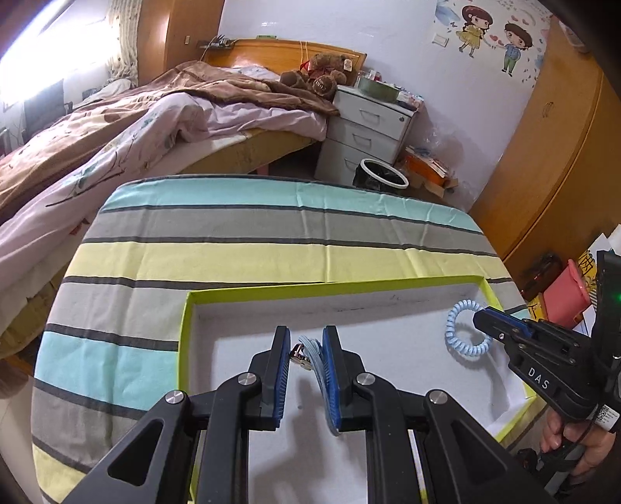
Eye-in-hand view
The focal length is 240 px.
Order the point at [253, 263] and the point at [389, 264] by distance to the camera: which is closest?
The point at [253, 263].
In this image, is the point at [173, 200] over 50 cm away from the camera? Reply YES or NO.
NO.
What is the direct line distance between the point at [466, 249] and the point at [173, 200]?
38.9 cm.
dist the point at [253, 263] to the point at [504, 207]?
121.3 cm.
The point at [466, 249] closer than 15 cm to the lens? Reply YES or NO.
NO.
